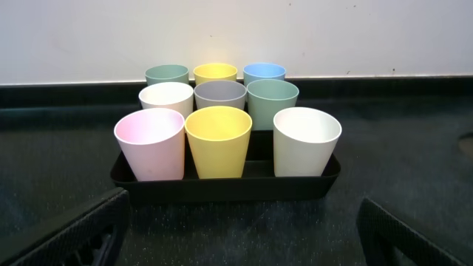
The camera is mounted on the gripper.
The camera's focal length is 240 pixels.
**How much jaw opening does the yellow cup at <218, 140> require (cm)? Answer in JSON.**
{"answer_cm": 6.5}

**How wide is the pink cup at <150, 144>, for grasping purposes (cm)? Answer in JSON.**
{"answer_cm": 6.7}

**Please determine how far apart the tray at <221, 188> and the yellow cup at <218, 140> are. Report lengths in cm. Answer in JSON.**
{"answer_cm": 6.1}

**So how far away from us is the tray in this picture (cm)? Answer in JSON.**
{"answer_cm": 27.1}

